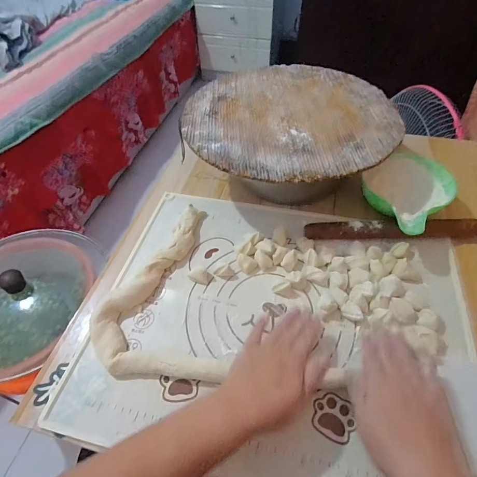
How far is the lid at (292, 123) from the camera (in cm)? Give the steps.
Edges: (179, 126), (404, 126)
Actual span ≈ 38.9 cm
Span in pixels = 404 - 179 = 225 px
Focal length ≈ 310 px
Distance = focal length · actual span / span in pixels = 310 · 38.9 / 225 = 53.6 cm
